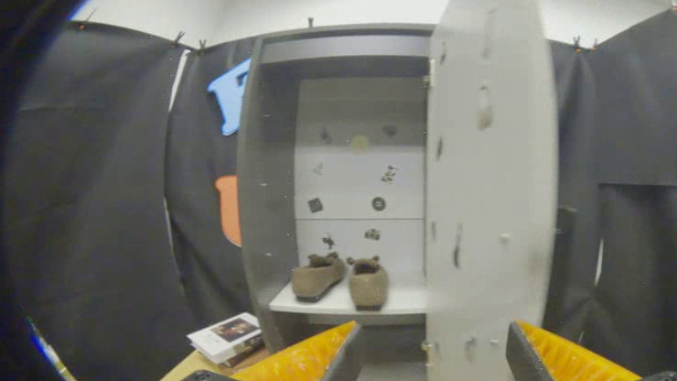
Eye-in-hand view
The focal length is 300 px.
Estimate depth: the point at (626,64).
~59.5 centimetres

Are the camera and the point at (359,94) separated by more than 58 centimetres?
yes

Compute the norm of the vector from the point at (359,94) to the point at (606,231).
~108.2 centimetres

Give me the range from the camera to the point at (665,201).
~48.2 centimetres

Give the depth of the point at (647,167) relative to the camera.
~56.7 centimetres

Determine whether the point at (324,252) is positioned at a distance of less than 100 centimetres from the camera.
yes

